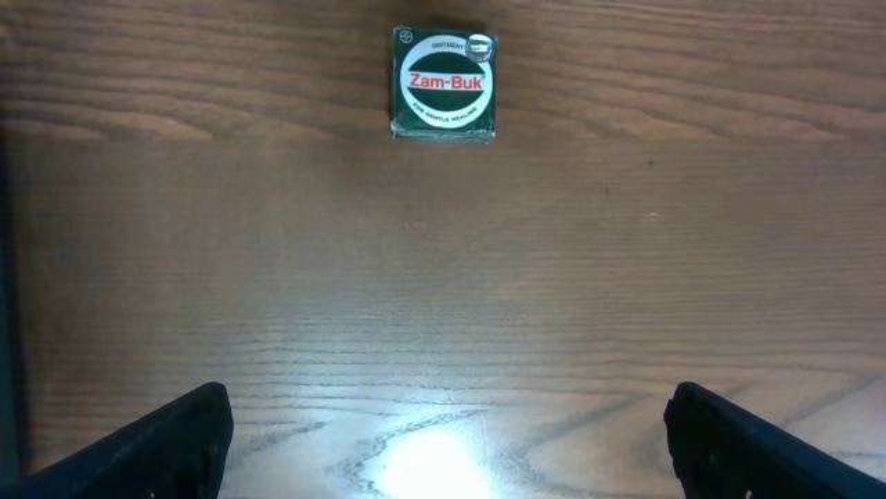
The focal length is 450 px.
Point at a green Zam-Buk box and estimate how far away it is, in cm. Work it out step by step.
Position in the image: (445, 60)
Edge pixels: (442, 140), (445, 31)
Size in pixels = sqrt((445 - 442)^2 + (140 - 31)^2) = 109 px
True size ≈ 6.5 cm
Distance = focal length * true size / size in pixels = 450 * 6.5 / 109 = 26.8 cm
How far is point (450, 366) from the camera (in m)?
0.300
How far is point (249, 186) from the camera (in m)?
0.281
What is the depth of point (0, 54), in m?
0.262
